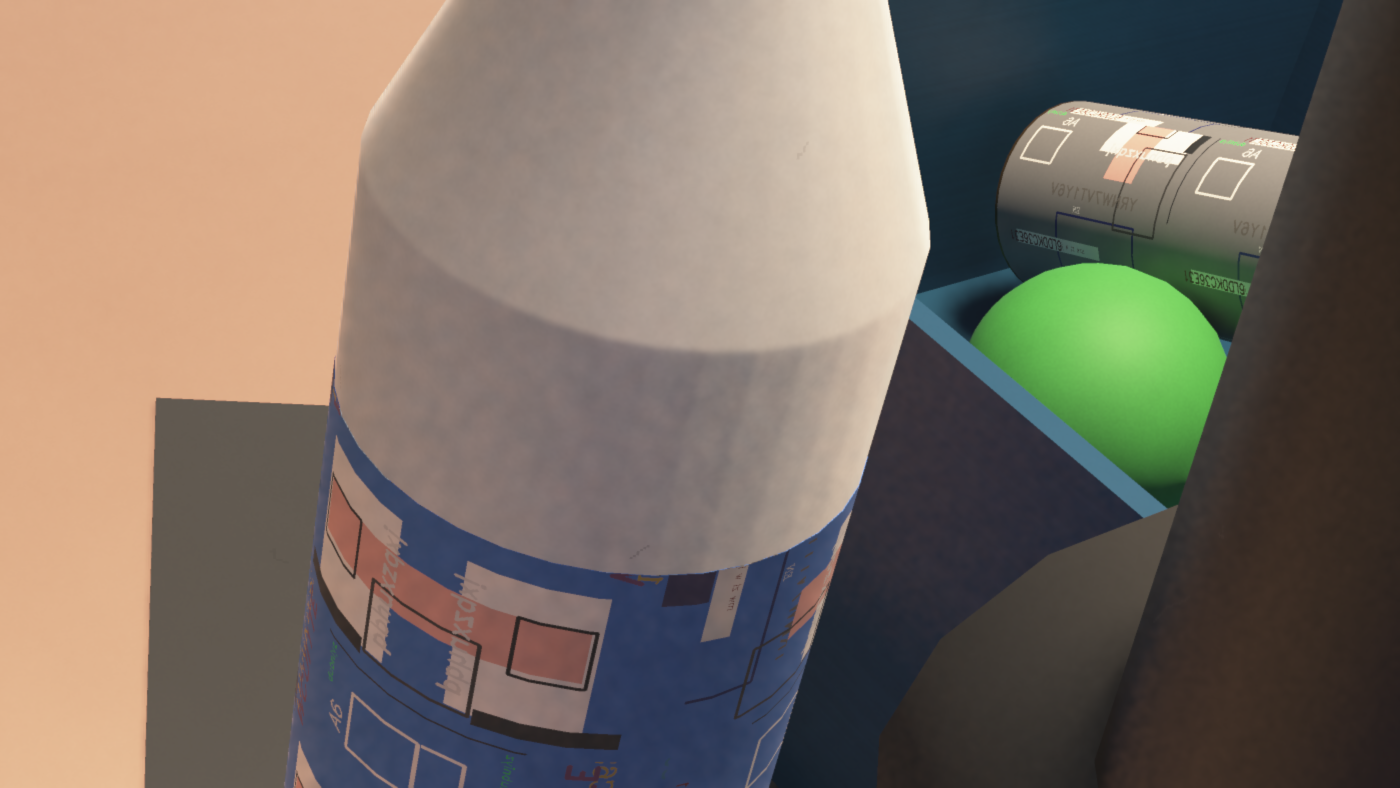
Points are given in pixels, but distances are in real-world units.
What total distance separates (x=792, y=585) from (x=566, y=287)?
6.2 centimetres

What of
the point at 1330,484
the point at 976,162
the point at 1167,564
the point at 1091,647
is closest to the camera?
the point at 1330,484

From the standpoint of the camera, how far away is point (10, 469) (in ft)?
1.66

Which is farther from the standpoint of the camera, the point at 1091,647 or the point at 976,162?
the point at 976,162

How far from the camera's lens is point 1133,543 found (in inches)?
9.55

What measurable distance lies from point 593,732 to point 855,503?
0.14 meters

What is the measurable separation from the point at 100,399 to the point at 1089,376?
233mm

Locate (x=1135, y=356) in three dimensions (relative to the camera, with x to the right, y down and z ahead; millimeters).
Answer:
(100, -9, 514)

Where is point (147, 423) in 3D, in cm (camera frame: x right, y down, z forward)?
(-13.1, 0.7, 52.9)

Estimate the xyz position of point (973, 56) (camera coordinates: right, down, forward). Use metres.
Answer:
(0.071, -0.088, 0.583)

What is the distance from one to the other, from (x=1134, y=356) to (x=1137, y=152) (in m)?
0.07

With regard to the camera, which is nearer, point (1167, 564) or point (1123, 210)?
point (1167, 564)

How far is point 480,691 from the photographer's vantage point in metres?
0.30

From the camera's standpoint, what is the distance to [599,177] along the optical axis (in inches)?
10.25

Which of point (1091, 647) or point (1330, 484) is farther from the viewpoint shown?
point (1091, 647)

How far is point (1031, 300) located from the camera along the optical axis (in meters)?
0.53

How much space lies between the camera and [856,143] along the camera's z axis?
0.886 feet

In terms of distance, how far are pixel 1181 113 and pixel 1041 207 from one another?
0.331ft

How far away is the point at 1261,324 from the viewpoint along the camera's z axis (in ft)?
0.62

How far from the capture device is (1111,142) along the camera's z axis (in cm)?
57.2

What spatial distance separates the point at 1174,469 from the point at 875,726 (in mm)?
121

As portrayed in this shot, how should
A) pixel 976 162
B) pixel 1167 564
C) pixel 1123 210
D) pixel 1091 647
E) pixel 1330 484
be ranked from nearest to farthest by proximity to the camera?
pixel 1330 484 → pixel 1167 564 → pixel 1091 647 → pixel 1123 210 → pixel 976 162

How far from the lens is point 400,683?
307 millimetres
